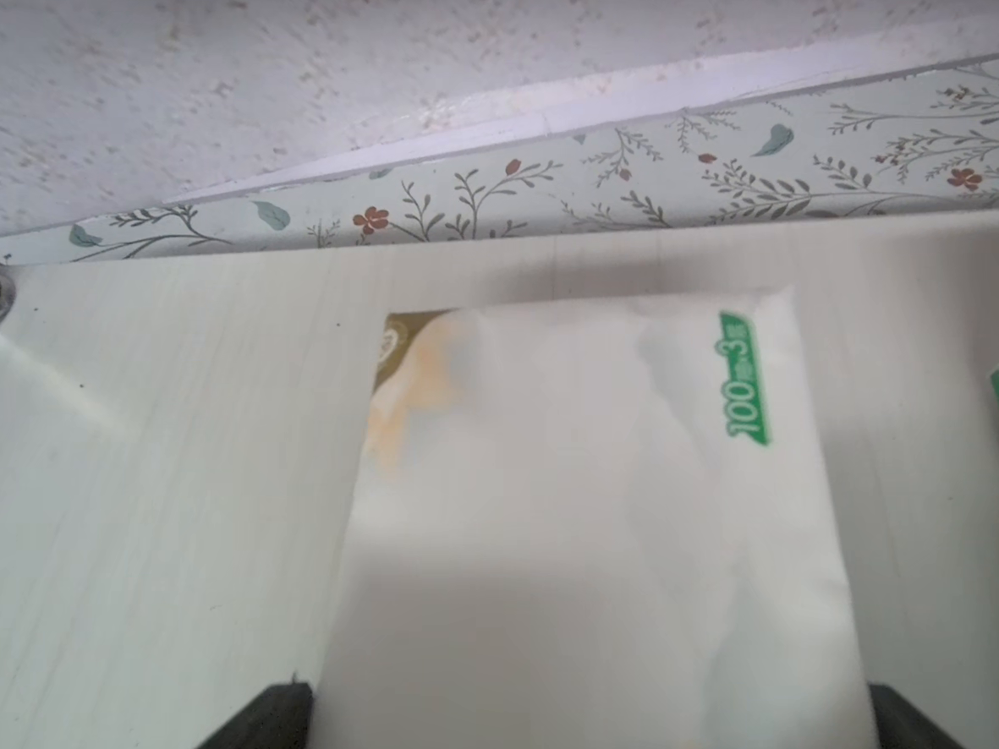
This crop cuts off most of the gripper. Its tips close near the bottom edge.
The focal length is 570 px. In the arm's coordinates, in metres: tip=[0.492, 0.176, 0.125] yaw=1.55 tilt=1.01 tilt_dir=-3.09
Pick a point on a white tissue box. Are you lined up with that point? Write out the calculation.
White tissue box: pixel (588, 516)
Spot straight below the gripper: (601, 733)
Offset right in the picture ≈ 0.003 m
Offset up in the picture ≈ 0.028 m
Picture right, in the arm's axes = (cos(yaw), sin(yaw)) = (cos(1.55), sin(1.55)) = (0.021, 1.000)
Picture up, in the arm's axes = (-sin(yaw), cos(yaw)) = (-1.000, 0.021)
Move = offset right · picture right + offset up · picture up = 0.003 · (0.021, 1.000) + 0.028 · (-1.000, 0.021) = (-0.028, 0.004) m
Goal = tip + move = (0.492, 0.176) + (-0.028, 0.004) = (0.464, 0.180) m
Length of the move = √((-0.028)² + 0.004²) = 0.028 m
Lined up (within 0.02 m)? 0.028 ≥ 0.02, so no
